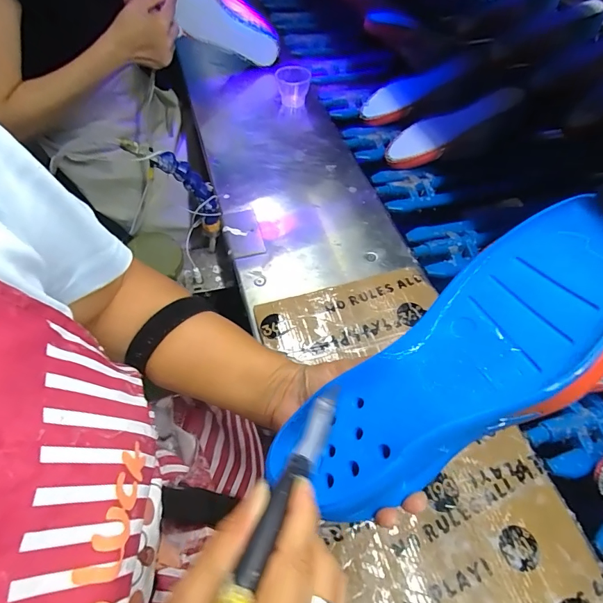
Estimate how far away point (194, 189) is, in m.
0.50
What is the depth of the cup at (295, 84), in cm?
74.5
